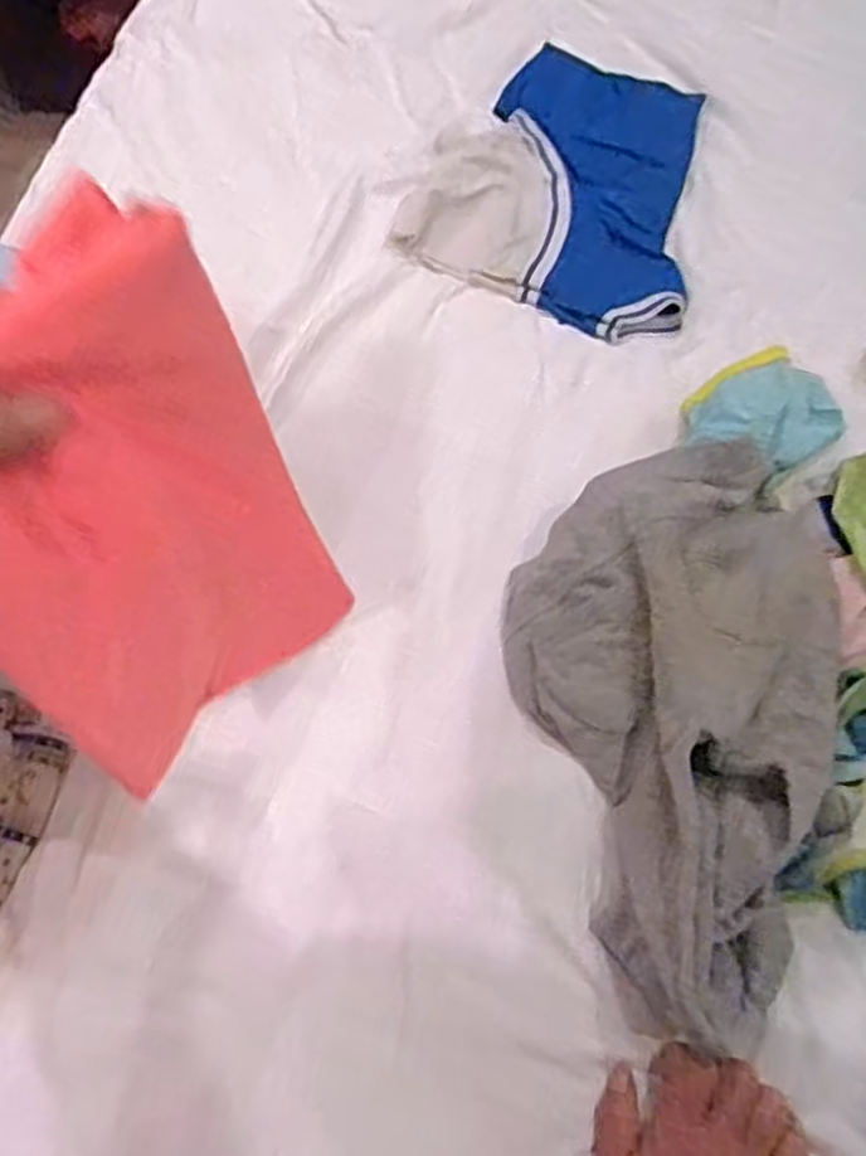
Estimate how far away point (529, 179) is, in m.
0.850
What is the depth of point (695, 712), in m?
0.536
